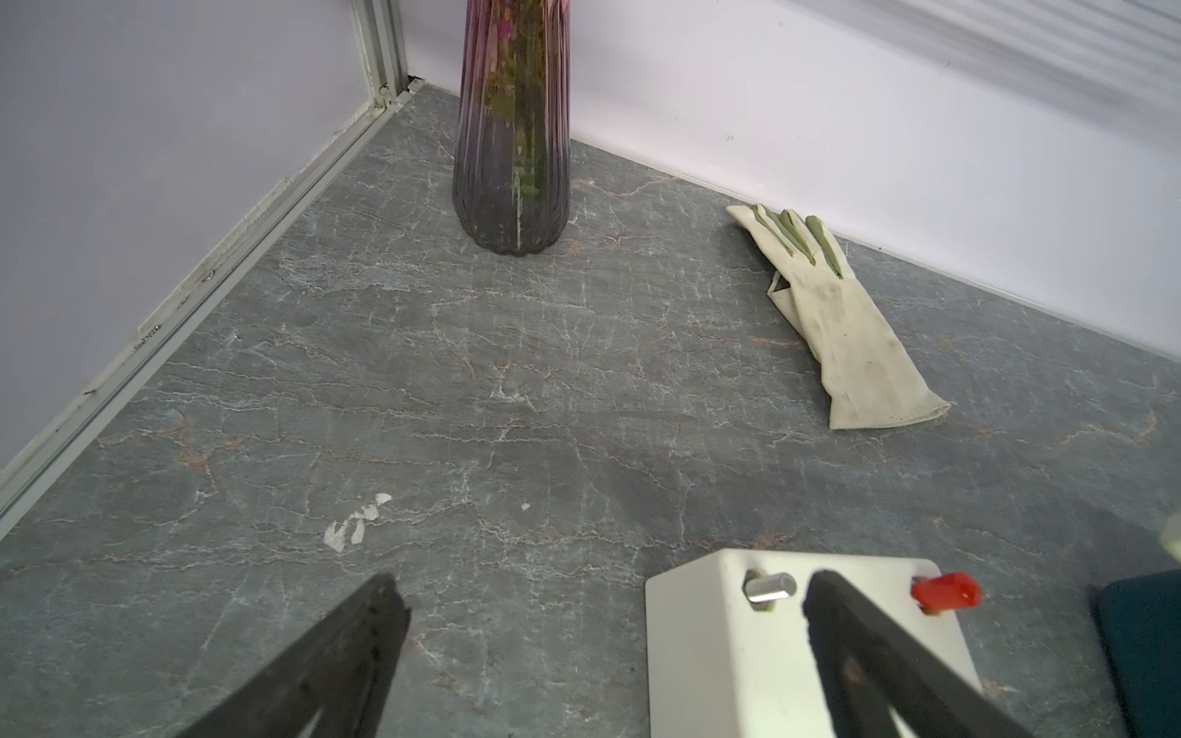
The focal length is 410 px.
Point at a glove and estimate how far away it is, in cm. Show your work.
Pixel: (871, 380)
Endpoints: (744, 205), (897, 426)
Size in pixels = sqrt((897 - 744)**2 + (426 - 205)**2) = 269 px
True size ~ 24.9 cm
Depth = focal length * true size / size in pixels = 410 * 24.9 / 269 = 38.0 cm
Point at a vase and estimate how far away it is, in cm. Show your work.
Pixel: (510, 186)
Endpoints: (459, 127), (568, 127)
Size in pixels = 568 - 459 = 109 px
True size ~ 8.1 cm
Depth = focal length * true size / size in pixels = 410 * 8.1 / 109 = 30.5 cm
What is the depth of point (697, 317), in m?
0.383
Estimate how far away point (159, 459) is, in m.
0.241
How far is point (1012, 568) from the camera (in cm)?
32.4
